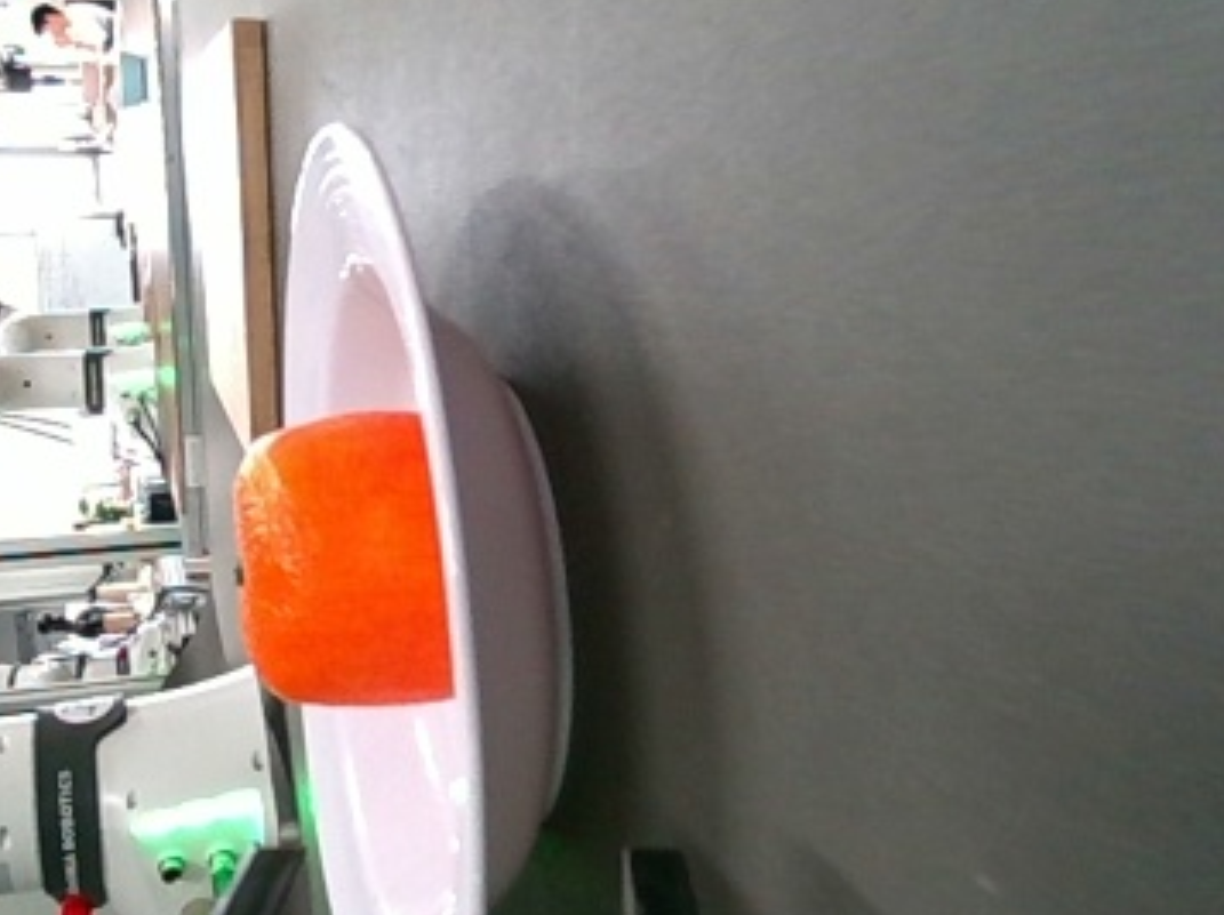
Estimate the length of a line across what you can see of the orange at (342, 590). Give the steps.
Actual size ≈ 5.9 cm
Edge pixels: (330, 415), (351, 702)
Size in the image = √((351 − 330)² + (702 − 415)²) = 288 px
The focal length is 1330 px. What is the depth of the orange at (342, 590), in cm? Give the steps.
Depth = focal length × actual size ÷ size in the image = 1330 × 5.9 ÷ 288 = 27.2 cm
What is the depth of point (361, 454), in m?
0.267
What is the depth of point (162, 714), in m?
0.817
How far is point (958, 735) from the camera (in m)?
0.132
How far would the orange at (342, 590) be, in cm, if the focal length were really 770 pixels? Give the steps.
Depth = focal length × actual size ÷ size in the image = 770 × 5.9 ÷ 288 = 15.8 cm
